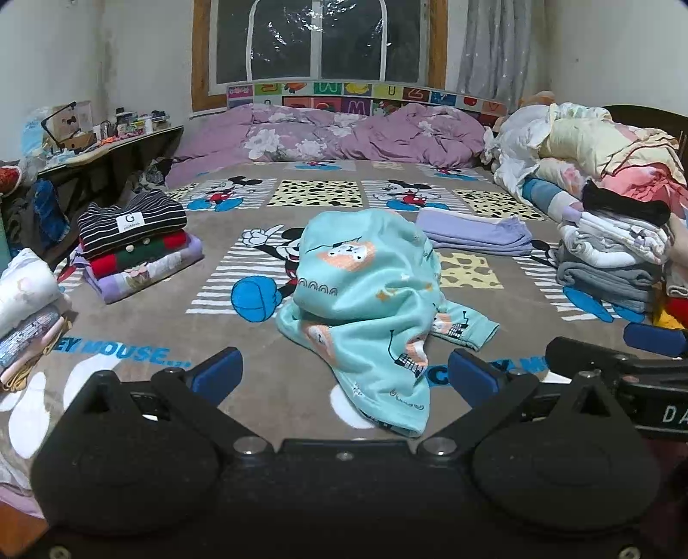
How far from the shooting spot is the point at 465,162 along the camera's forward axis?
4.675ft

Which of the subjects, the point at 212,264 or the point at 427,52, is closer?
the point at 212,264

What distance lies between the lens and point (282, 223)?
750 mm

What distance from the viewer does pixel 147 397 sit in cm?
7.4

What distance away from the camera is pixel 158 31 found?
131.1 centimetres

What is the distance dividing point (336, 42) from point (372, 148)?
758 millimetres

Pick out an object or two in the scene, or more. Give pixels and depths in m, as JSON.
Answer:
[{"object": "purple duvet", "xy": [336, 138], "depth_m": 1.465}, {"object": "striped shirt", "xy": [133, 224], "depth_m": 0.437}, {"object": "Mickey Mouse bedspread", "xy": [267, 353], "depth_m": 0.374}]

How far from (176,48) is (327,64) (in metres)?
0.978

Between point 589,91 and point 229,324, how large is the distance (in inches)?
78.85

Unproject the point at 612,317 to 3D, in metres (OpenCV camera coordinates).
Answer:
(0.498, 0.076, 0.438)

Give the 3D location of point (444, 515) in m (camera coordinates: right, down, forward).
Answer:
(0.017, 0.041, 0.042)

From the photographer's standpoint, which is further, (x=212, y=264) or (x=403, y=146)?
(x=403, y=146)

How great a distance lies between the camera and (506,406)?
7.3 cm

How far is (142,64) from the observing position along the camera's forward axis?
4.632 ft

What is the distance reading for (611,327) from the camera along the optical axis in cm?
41.5

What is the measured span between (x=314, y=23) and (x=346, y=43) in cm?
23.1

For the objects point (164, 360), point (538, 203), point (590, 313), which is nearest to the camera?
point (164, 360)

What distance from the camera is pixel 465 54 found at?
147.6cm
